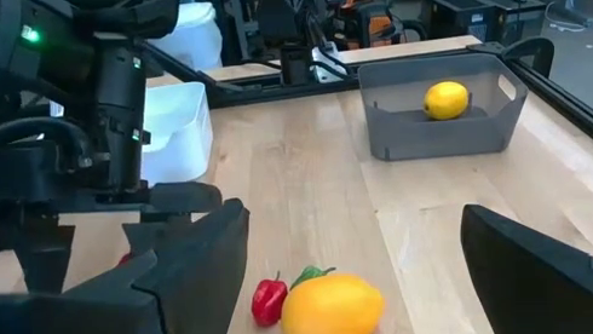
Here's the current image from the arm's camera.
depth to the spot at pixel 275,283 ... 35 cm
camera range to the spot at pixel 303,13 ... 61 cm
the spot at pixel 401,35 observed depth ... 224 cm
